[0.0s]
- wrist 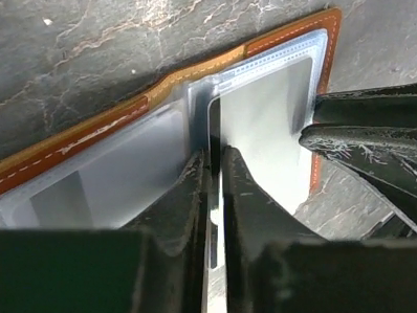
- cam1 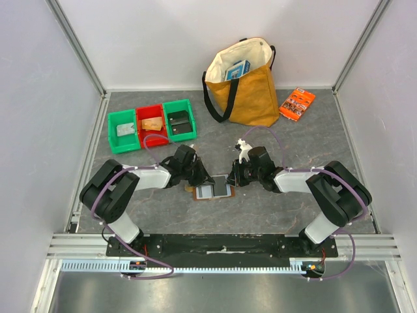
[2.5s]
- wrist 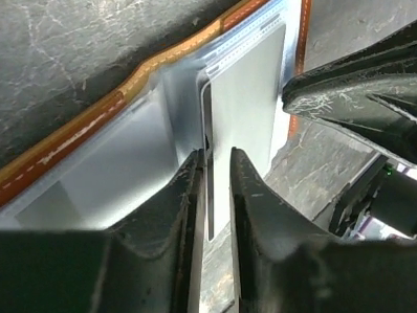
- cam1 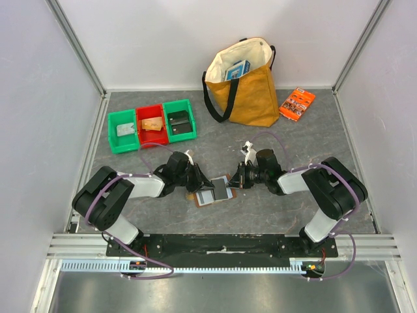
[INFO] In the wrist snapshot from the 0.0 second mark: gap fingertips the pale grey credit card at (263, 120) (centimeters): 3
